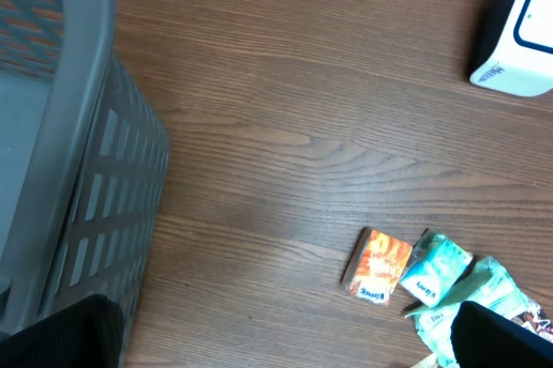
> What's the left-right separation from the fingertips to the grey plastic basket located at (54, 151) in centimetres?
left by 7.6 cm
> How deep is the grey plastic basket relative to the fingertips, in the gripper's pointing direction in centimetres?
approximately 3.9 cm
